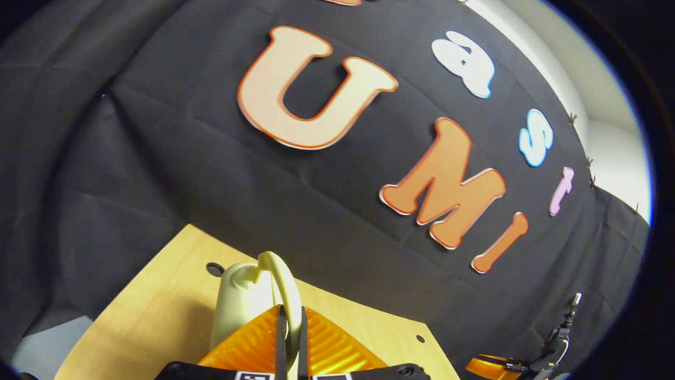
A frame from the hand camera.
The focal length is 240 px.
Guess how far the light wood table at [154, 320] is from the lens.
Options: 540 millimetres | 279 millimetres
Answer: 279 millimetres
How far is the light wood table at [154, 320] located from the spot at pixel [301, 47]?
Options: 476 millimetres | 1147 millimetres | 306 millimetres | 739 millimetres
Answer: 739 millimetres
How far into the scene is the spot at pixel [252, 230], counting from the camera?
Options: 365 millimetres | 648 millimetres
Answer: 648 millimetres
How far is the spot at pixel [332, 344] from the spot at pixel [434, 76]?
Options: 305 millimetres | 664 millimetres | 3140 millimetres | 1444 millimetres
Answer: 664 millimetres
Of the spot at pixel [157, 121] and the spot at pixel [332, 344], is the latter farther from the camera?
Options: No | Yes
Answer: No
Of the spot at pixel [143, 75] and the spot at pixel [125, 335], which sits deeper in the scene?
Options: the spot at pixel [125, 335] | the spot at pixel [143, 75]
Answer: the spot at pixel [143, 75]
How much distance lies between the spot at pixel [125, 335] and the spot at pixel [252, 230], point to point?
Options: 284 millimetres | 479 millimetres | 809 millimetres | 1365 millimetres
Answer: 479 millimetres
